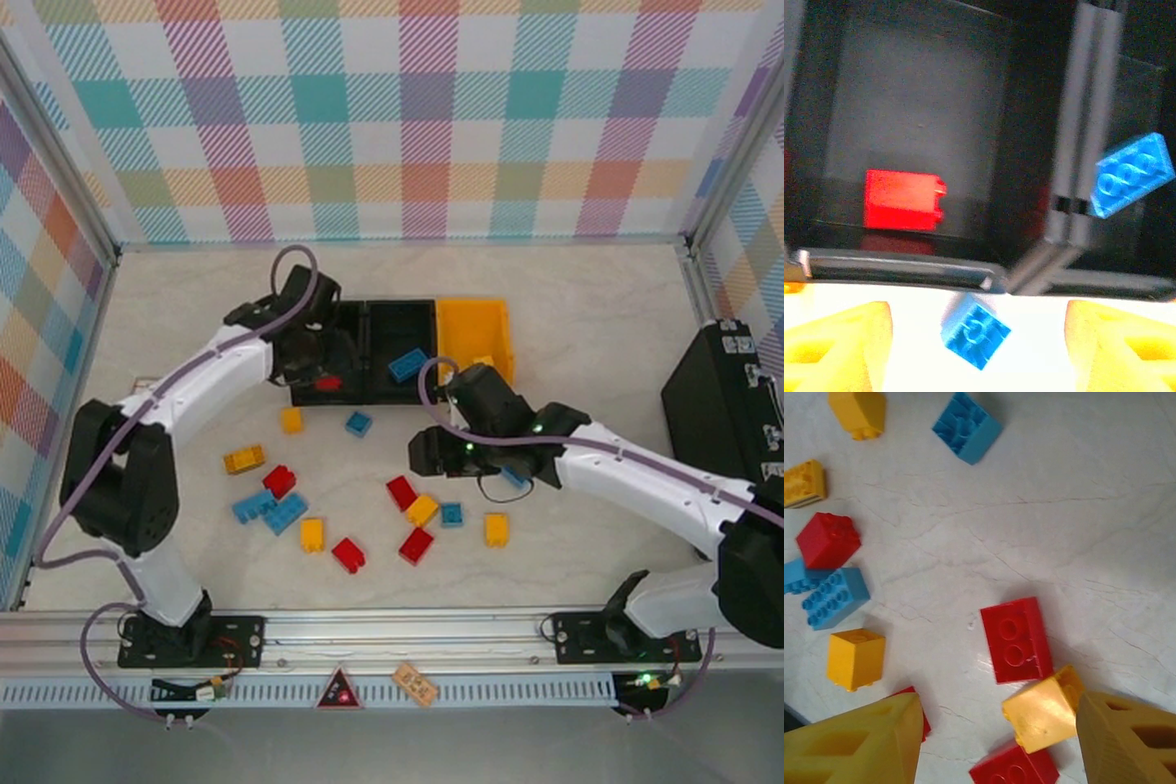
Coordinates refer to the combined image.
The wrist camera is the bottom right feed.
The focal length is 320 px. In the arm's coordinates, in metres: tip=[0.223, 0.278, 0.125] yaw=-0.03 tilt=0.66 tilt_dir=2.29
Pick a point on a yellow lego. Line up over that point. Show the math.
Yellow lego: at (1042, 711)
Where the gripper would land: (1085, 647)
Offset right in the picture ≈ -0.016 m
Offset up in the picture ≈ -0.031 m
Picture right, in the arm's axes = (cos(yaw), sin(yaw)) = (cos(-0.03), sin(-0.03)) = (1.000, -0.030)
Picture up, in the arm's axes = (-sin(yaw), cos(yaw)) = (0.030, 1.000)
Move = offset right × picture right + offset up × picture up = -0.016 × (1.000, -0.030) + (-0.031) × (0.030, 1.000) = (-0.017, -0.031) m
New position = tip + move = (0.223, 0.278) + (-0.017, -0.031) = (0.206, 0.247) m
Distance to move = √((-0.017)² + (-0.031)²) = 0.035 m
Already lined up (within 0.02 m)? 0.035 ≥ 0.02, so no
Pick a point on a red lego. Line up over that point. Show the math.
Red lego: at (1016, 639)
Where the gripper would land: (1085, 647)
Offset right in the picture ≈ -0.035 m
Offset up in the picture ≈ 0.005 m
Picture right, in the arm's axes = (cos(yaw), sin(yaw)) = (cos(-0.03), sin(-0.03)) = (1.000, -0.030)
Picture up, in the arm's axes = (-sin(yaw), cos(yaw)) = (0.030, 1.000)
Move = offset right × picture right + offset up × picture up = -0.035 × (1.000, -0.030) + 0.005 × (0.030, 1.000) = (-0.035, 0.006) m
New position = tip + move = (0.223, 0.278) + (-0.035, 0.006) = (0.188, 0.284) m
Distance to move = √((-0.035)² + 0.006²) = 0.036 m
Already lined up (within 0.02 m)? 0.036 ≥ 0.02, so no
